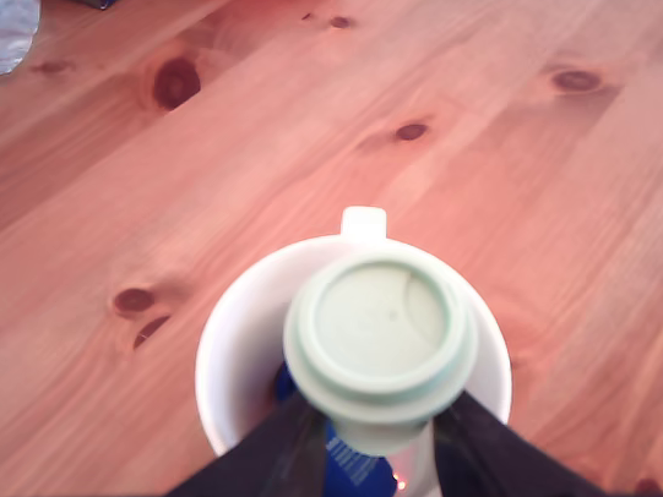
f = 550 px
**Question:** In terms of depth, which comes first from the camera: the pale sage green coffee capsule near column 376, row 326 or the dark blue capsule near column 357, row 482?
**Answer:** The pale sage green coffee capsule.

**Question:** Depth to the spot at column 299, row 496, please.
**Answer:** 4 inches.

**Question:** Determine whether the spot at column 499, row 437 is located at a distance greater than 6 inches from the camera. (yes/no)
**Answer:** No.

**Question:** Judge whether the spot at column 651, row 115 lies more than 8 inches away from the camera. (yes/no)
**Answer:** Yes.

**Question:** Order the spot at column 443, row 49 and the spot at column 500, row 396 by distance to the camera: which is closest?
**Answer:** The spot at column 500, row 396.

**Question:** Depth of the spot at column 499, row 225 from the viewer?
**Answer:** 10 inches.

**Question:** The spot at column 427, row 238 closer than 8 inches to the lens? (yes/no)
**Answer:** No.

